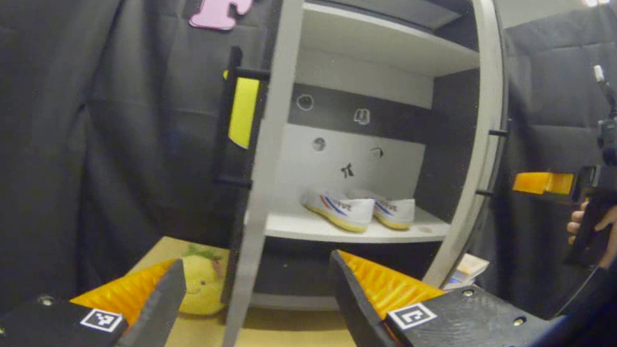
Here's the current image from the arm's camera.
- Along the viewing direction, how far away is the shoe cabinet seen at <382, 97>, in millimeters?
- About 780 mm.
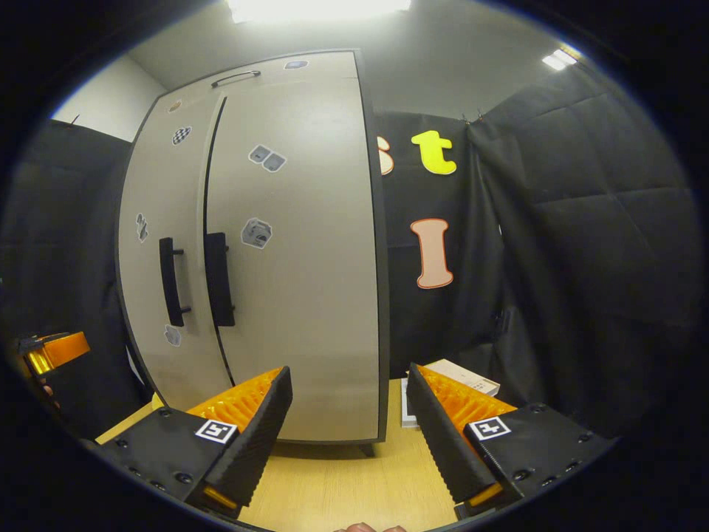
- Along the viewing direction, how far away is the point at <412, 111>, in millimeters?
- About 963 mm.
